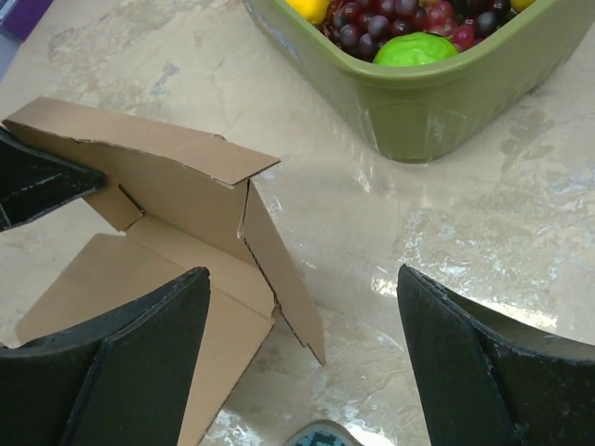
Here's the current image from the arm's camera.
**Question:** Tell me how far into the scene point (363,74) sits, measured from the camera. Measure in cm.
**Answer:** 23.3 cm

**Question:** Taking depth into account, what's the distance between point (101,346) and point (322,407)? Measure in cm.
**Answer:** 30.6 cm

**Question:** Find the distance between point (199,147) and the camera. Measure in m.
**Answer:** 0.177 m

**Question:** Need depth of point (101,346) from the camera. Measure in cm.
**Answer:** 7.0 cm

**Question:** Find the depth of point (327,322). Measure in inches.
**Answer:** 14.0 in

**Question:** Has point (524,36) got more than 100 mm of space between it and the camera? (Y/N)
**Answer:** Y

